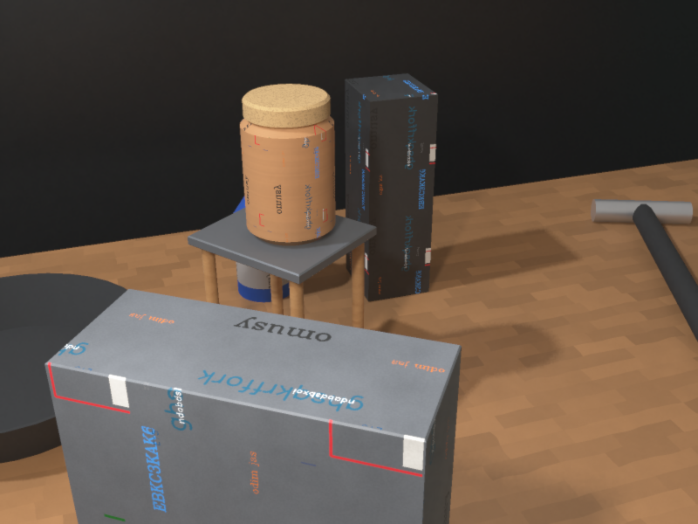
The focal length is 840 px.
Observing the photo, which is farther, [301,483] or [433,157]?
[433,157]

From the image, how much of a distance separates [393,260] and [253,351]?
1.515 feet

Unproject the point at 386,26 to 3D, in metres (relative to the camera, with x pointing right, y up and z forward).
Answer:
(0.057, 0.351, 1.248)

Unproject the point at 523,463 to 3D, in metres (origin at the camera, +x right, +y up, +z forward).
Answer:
(0.129, -0.149, 0.620)

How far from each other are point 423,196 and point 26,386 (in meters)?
0.39

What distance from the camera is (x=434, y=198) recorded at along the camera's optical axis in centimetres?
105.2

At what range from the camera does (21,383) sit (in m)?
0.70

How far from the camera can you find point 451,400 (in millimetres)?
360

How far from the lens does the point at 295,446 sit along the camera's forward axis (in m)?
0.33

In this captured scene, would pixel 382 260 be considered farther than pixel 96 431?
Yes

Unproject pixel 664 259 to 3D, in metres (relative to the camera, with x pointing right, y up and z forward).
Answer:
(0.324, 0.002, 0.859)

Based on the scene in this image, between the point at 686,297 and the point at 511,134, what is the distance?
662mm

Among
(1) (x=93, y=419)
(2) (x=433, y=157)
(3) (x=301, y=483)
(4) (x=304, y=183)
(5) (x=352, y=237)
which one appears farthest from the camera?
(2) (x=433, y=157)

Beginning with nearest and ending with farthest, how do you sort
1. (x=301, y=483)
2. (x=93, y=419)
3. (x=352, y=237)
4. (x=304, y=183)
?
(x=301, y=483) < (x=93, y=419) < (x=304, y=183) < (x=352, y=237)

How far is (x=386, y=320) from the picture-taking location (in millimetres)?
796

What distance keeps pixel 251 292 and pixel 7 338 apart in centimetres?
22.8

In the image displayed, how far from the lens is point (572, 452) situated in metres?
0.63

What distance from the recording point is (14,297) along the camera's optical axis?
781 millimetres

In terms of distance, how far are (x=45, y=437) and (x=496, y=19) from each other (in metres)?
0.96

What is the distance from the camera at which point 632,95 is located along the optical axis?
1.45m

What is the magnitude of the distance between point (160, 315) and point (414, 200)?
0.44 m

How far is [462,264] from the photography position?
2.943ft

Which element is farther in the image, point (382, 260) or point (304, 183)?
point (382, 260)
